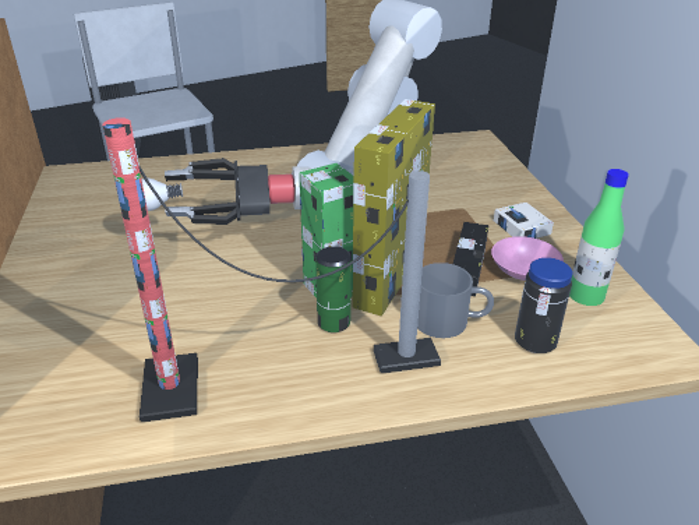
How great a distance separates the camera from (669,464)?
4.356ft

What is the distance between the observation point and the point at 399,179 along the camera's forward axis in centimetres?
96.1

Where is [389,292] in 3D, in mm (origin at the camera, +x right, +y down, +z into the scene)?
(66, 49, 1063)

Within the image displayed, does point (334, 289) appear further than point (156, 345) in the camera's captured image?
Yes

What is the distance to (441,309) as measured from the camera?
97.9cm

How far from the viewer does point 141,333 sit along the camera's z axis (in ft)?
3.33

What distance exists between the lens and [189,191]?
4.575 feet

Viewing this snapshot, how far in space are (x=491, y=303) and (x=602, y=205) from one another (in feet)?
0.74

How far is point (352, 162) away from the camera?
117.1cm

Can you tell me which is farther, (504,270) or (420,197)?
(504,270)

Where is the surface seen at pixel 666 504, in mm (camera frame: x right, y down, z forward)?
(653, 499, 1354)

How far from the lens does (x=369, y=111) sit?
120.5 cm

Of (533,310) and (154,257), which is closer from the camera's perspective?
(154,257)

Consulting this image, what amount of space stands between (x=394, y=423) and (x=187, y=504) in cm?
107.5

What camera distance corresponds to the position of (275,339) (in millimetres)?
1005

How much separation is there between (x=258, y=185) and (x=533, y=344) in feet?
1.77

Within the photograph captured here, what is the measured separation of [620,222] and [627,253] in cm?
41.9

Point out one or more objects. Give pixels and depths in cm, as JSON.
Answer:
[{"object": "bowl", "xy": [521, 254], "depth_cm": 118.8}, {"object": "jar", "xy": [543, 305], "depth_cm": 92.6}, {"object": "box", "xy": [523, 221], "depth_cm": 124.7}, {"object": "can", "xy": [334, 289], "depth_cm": 96.6}]
